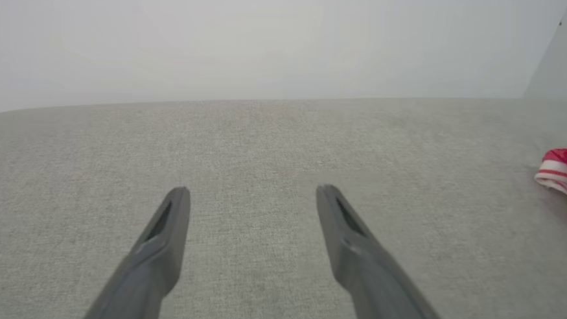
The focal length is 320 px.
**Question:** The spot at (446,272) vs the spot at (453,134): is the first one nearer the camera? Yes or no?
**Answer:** Yes

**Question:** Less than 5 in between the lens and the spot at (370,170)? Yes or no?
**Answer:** No

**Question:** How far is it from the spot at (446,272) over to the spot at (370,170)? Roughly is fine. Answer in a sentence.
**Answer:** The distance from the spot at (446,272) to the spot at (370,170) is 4 in.

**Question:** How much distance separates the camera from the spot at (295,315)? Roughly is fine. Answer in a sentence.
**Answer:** From the viewpoint of this photo, the spot at (295,315) is 7 in away.

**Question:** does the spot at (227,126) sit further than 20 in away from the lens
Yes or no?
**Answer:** No

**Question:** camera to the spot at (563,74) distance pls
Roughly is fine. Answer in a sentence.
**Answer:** The spot at (563,74) appears at a camera distance of 29 in.

